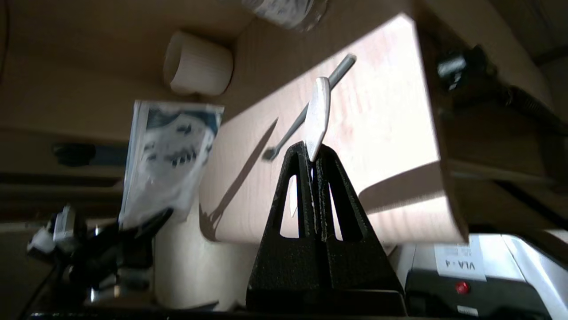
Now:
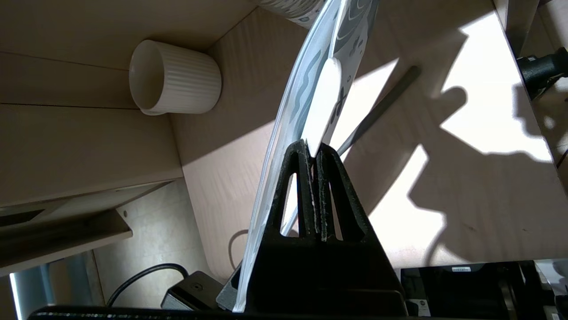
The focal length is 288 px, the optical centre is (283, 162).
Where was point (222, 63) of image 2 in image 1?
[236, 56]
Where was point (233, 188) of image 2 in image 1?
[225, 161]
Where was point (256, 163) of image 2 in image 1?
[243, 140]
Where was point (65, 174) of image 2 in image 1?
[101, 123]
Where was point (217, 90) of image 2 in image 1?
[227, 78]
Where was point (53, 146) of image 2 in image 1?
[98, 102]
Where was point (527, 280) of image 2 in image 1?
out of view
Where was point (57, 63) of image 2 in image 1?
[115, 42]
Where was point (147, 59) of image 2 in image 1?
[178, 46]
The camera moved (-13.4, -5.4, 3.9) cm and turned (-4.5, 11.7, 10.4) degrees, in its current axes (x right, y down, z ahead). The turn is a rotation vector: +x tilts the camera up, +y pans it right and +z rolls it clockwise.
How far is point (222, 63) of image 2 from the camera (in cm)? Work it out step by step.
In image 1: (236, 56)
Lens distortion: small
Corrected for the turn = (236, 56) rotated by (4.5, -11.7, -10.4) degrees = (147, 39)
Shift in x = 147 − 222 = -75 px
Pixels from centre = 147 − 283 = -136 px
Depth = (focal length × move right − pixels from centre × move ahead) ÷ shift = (288 × (-13.4) − (-136) × 3.9) ÷ (-75) = (-3859.2 − (-530.4)) ÷ (-75) = -3328.8 ÷ (-75) = 44.4 cm
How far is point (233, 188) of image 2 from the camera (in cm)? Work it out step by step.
In image 1: (225, 161)
Lens distortion: small
Corrected for the turn = (225, 161) rotated by (4.5, -11.7, -10.4) degrees = (159, 154)
Shift in x = 159 − 233 = -74 px
Pixels from centre = 159 − 283 = -124 px
Depth = (focal length × move right − pixels from centre × move ahead) ÷ shift = (288 × (-13.4) − (-124) × 3.9) ÷ (-74) = (-3859.2 − (-483.6)) ÷ (-74) = -3375.6 ÷ (-74) = 45.6 cm
